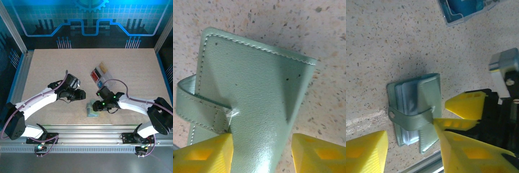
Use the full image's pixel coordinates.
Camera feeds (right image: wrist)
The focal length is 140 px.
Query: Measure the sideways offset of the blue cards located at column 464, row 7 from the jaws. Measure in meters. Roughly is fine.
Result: 0.07 m right
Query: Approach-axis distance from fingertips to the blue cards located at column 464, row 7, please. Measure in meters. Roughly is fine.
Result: Approx. 0.17 m
